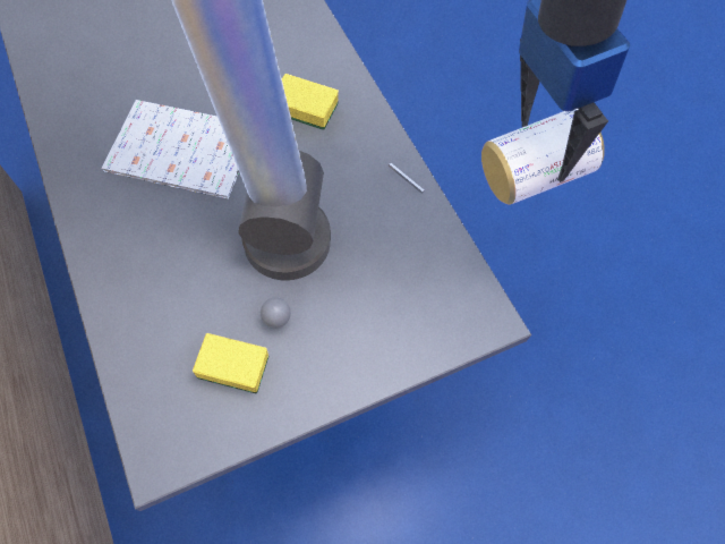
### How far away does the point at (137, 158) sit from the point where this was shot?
The z-distance from the camera to the point at (137, 158) is 38.9 inches.

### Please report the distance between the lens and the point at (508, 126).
The point at (508, 126) has a depth from the camera of 72.2 inches.

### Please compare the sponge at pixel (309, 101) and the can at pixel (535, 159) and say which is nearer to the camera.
Comparing the sponge at pixel (309, 101) and the can at pixel (535, 159), the smaller distance from the camera belongs to the can.

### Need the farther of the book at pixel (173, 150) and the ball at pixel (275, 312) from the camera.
In terms of distance to the camera, between the book at pixel (173, 150) and the ball at pixel (275, 312) the larger belongs to the book.

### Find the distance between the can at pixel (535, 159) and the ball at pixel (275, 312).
The estimated distance from the ball at pixel (275, 312) to the can at pixel (535, 159) is 15.3 inches.

